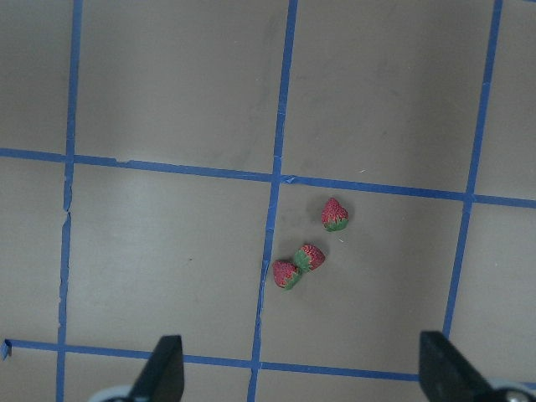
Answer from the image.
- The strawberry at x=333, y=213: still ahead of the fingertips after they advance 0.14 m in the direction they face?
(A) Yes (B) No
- A
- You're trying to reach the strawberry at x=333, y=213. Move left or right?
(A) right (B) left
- A
